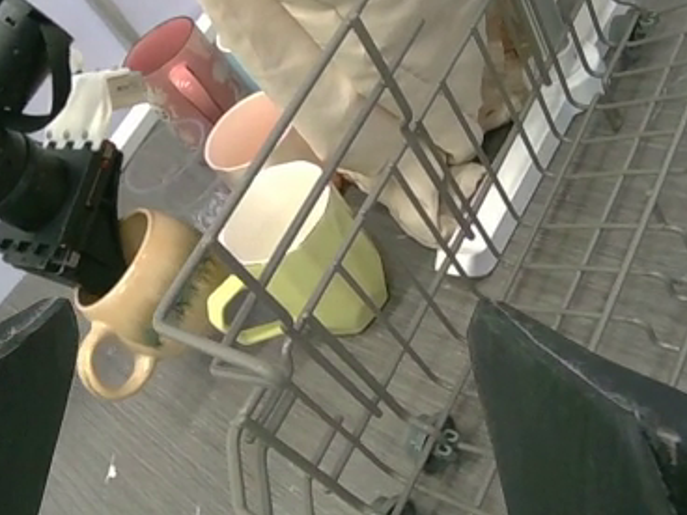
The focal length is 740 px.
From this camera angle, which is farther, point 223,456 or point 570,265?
point 223,456

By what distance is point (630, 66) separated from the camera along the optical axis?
1.800ft

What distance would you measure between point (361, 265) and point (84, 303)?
196 millimetres

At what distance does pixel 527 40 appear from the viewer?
500 mm

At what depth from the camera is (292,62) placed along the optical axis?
1.303 ft

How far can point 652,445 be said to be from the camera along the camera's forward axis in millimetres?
82

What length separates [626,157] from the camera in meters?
0.500

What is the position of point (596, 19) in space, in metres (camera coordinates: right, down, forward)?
(0.182, -0.172, 0.537)

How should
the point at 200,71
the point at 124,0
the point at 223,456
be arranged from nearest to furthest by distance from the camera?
1. the point at 223,456
2. the point at 200,71
3. the point at 124,0

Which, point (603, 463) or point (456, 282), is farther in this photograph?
point (456, 282)

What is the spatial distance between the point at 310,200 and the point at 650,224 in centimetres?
23.1

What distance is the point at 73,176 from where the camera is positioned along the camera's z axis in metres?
0.472

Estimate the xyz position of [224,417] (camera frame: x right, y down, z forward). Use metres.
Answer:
(-0.087, 0.117, 0.536)

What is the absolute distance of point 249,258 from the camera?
46.7cm

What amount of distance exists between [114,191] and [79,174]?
41 millimetres

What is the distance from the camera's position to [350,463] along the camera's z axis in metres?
0.464

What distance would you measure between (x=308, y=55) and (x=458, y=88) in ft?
0.361

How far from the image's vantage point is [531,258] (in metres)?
0.490

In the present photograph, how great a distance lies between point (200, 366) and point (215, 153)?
0.170 metres

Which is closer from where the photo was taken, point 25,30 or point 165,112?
point 25,30

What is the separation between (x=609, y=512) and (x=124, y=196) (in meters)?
0.751

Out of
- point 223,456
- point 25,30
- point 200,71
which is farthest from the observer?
point 200,71

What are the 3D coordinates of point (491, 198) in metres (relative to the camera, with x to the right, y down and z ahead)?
(0.100, -0.040, 0.509)
